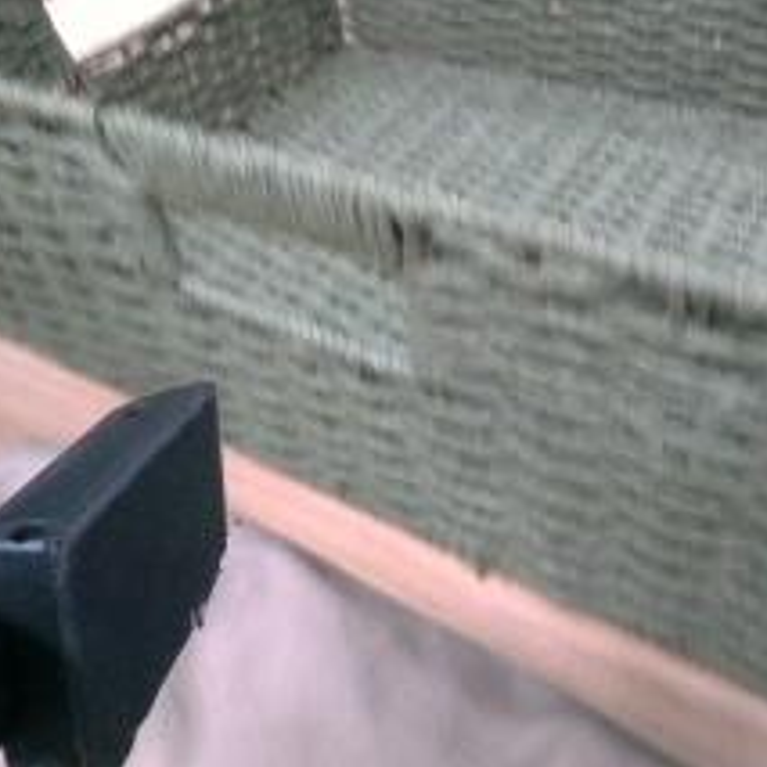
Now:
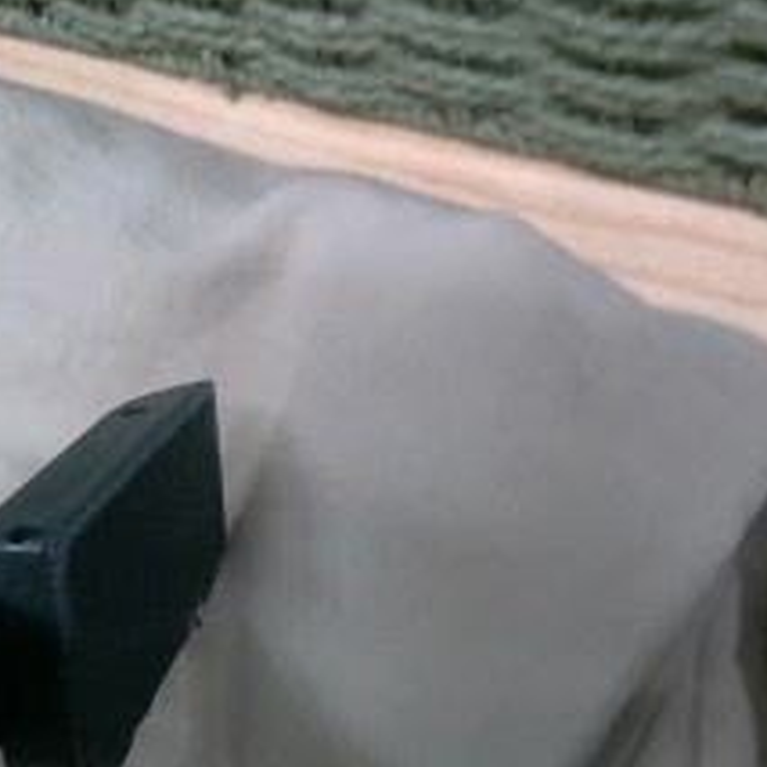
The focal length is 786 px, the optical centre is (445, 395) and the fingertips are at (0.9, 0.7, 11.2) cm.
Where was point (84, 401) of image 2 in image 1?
out of view
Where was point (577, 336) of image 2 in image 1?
out of view
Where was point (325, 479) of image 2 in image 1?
out of view
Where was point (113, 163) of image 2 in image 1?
[424, 675]
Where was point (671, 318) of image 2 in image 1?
out of view
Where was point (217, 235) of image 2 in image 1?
[502, 758]
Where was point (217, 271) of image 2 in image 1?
out of view
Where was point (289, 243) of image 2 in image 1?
out of view
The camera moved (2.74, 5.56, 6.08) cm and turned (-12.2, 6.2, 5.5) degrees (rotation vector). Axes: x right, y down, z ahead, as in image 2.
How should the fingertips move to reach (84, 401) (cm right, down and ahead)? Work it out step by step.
In image 1: out of view, so can't triangulate
Depth by eye ≈ 10.2 cm
Right of the camera = (x − centre x) × depth ÷ focal length = (84 − 445) × 10.2 ÷ 786 = -4.7 cm
Down from the camera = (y − centre y) × depth ÷ focal length = (401 − 395) × 10.2 ÷ 786 = 0.1 cm
From the fingertips = (right, down, depth) − fingertips = (-4.7, 0.1, 10.2) − (0.9, 0.7, 11.2) = (-5.6, -0.6, -1.0) cm
Between the fingers? no
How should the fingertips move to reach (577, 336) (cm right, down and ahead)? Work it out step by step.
In image 1: out of view, so can't triangulate
Depth by eye ≈ 10.1 cm
Right of the camera = (x − centre x) × depth ÷ focal length = (577 − 445) × 10.1 ÷ 786 = 1.7 cm
Down from the camera = (y − centre y) × depth ÷ focal length = (336 − 395) × 10.1 ÷ 786 = -0.8 cm
From the fingertips = (right, down, depth) − fingertips = (1.7, -0.8, 10.1) − (0.9, 0.7, 11.2) = (0.8, -1.5, -1.1) cm
Between the fingers? maybe
